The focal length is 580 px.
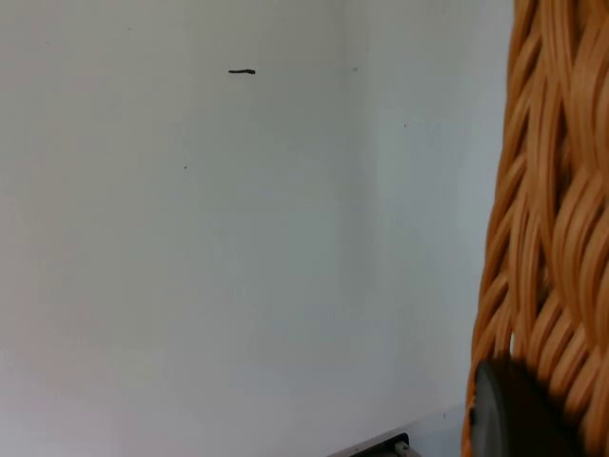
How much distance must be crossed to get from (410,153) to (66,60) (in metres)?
0.199

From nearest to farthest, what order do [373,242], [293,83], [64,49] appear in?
[64,49], [293,83], [373,242]

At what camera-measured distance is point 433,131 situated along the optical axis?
366 millimetres

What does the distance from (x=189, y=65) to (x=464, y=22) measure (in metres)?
0.176

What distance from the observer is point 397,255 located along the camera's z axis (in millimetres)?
371

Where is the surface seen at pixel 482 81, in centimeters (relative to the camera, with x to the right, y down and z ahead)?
(11.2, -10.1, 37.6)

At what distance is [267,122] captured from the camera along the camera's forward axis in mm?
315

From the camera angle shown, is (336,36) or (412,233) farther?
(412,233)

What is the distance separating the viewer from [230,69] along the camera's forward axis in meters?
0.301

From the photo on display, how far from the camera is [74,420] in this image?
299 mm

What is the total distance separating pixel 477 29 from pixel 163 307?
0.253 meters

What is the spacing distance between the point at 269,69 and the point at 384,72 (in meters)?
0.073

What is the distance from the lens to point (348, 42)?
32.8 cm

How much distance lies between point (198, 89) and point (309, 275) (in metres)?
0.123

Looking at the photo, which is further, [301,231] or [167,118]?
[301,231]

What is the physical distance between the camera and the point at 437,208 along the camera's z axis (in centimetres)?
37.9

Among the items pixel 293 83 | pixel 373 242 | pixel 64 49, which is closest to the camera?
pixel 64 49

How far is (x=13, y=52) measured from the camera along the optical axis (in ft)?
0.840

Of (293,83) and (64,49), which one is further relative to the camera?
(293,83)

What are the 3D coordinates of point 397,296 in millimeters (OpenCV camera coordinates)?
(58, 37, 378)

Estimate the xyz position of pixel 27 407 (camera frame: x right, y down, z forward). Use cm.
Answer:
(-13.7, 8.2, 28.7)

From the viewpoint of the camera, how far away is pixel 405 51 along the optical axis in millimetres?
346

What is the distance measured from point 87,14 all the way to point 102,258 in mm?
113
